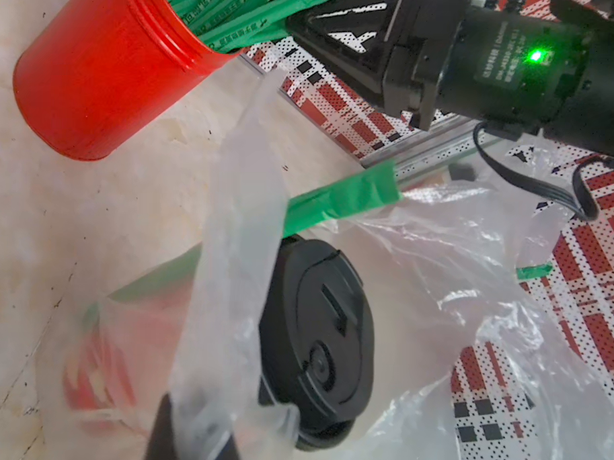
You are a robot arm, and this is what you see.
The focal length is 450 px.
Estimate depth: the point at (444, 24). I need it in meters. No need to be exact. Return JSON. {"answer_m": 0.24}
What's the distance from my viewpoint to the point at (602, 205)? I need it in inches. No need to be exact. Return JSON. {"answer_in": 31}
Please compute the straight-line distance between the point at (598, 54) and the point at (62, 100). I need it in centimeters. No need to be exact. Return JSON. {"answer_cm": 31}
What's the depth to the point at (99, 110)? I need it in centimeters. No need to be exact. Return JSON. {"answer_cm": 29}
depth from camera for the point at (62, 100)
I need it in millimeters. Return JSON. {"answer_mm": 286}
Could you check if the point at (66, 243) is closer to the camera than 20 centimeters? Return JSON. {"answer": false}
